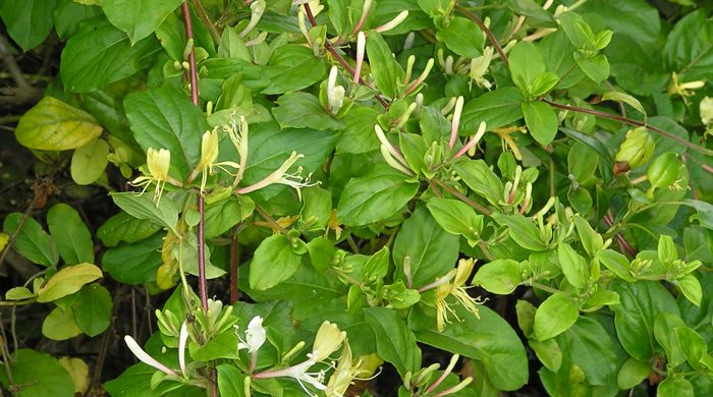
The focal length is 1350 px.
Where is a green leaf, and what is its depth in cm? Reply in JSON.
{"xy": [477, 343], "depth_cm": 67.8}
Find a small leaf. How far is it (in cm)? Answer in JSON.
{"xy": [56, 126], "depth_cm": 74.2}
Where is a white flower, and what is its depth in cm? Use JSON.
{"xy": [147, 356], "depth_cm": 57.1}
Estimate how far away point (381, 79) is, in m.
0.667
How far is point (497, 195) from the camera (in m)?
0.667
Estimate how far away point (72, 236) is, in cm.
76.3
